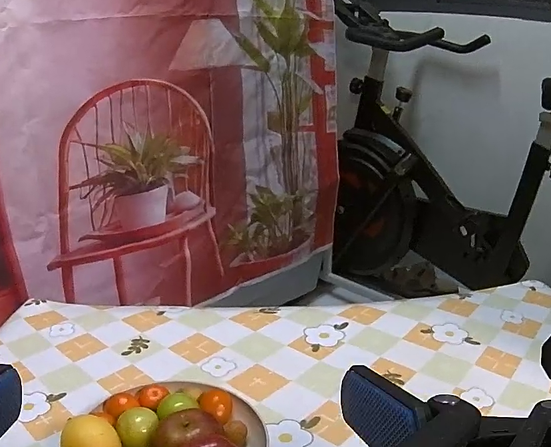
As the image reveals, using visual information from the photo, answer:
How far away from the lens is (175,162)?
1.132m

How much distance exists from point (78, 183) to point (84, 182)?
14mm

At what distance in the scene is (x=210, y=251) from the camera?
1.279 m

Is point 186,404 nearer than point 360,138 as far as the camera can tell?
Yes

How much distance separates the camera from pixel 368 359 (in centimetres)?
61.0

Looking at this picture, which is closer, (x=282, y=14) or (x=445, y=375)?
(x=445, y=375)

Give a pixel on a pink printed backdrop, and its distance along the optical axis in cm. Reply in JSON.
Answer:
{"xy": [90, 70], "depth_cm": 91.4}

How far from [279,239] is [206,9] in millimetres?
686

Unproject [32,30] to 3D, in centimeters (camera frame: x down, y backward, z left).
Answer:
(-37.2, -80.4, 43.7)

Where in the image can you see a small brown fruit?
(237, 430)

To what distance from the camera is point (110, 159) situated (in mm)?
1002

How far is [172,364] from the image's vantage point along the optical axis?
59.8cm

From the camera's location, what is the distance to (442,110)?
1.664 meters

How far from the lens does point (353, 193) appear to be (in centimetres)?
165.9

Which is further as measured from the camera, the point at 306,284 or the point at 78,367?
the point at 306,284

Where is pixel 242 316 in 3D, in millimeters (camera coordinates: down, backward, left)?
(135, -713, 46)

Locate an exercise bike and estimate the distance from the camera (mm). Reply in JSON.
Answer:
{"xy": [442, 189], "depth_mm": 1440}

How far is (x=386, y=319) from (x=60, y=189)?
665mm

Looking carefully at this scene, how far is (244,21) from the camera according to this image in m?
1.185

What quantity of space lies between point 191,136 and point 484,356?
32.16 inches
